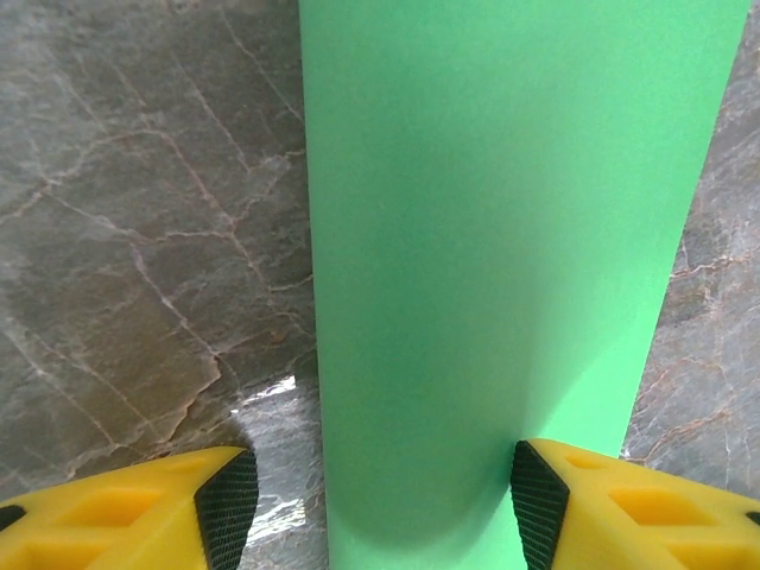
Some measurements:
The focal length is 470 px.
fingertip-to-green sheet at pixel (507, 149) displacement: right 2.1 cm, then up 5.8 cm, then forward 1.3 cm
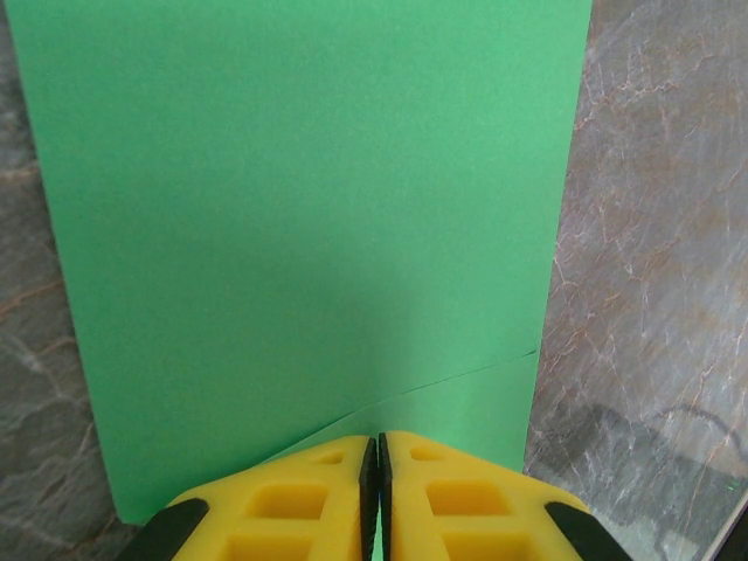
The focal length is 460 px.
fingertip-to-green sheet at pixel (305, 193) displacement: left 1.1 cm, then up 5.3 cm, then forward 0.3 cm
